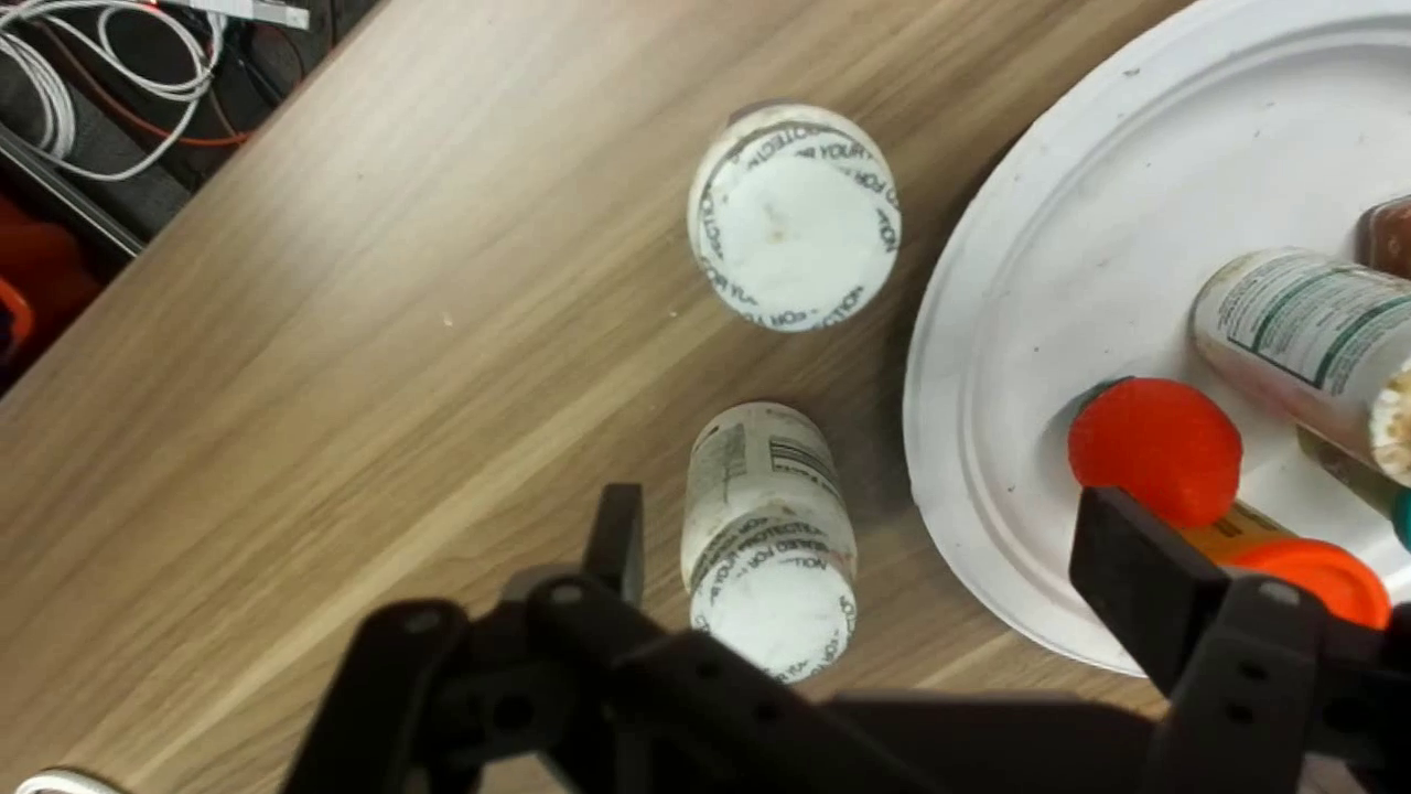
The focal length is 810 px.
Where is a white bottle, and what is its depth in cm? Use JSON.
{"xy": [766, 536], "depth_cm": 18.7}
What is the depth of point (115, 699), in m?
0.312
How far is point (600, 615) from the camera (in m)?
0.110
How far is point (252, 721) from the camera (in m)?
0.315
